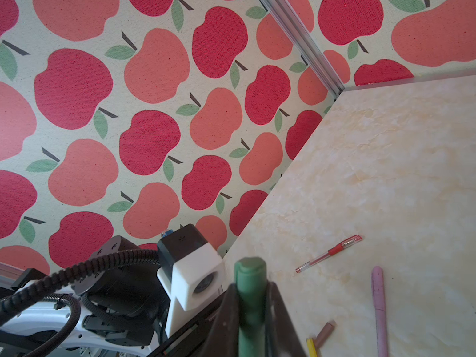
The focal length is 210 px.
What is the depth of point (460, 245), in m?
0.278
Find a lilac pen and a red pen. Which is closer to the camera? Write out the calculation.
Lilac pen: pixel (376, 272), depth ≈ 32.6 cm
Red pen: pixel (354, 239), depth ≈ 38.9 cm
Comparison: 32.6 < 38.9
Answer: lilac pen
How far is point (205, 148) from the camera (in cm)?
66.0
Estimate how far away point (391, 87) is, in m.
0.540
